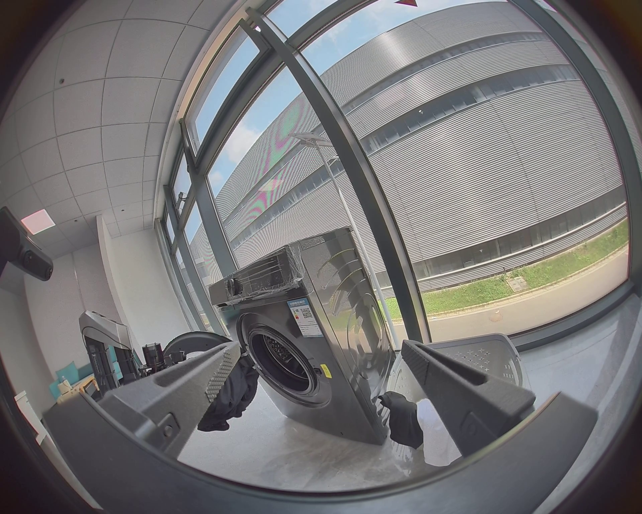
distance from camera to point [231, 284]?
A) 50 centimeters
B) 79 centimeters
A)
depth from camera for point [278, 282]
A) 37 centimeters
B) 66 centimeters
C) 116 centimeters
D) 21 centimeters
A)
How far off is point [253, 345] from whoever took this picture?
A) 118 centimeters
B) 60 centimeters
B)
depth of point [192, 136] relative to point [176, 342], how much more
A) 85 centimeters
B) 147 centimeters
A)
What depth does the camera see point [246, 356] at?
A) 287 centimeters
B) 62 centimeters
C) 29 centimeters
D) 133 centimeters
B)
